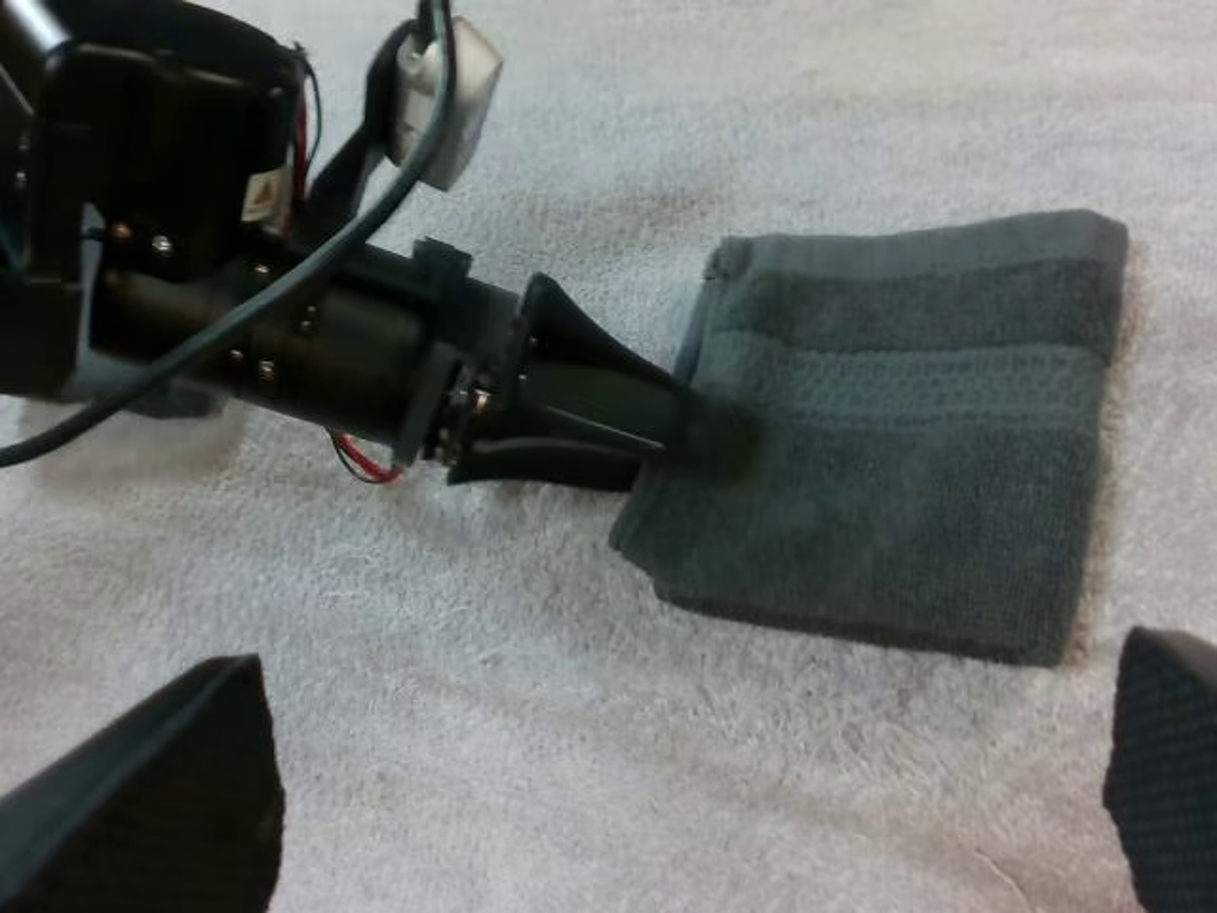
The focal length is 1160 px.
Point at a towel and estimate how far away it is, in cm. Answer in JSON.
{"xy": [913, 457], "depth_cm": 39.6}
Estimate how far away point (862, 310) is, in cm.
42.6
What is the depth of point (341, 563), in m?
0.48
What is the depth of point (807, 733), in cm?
37.7
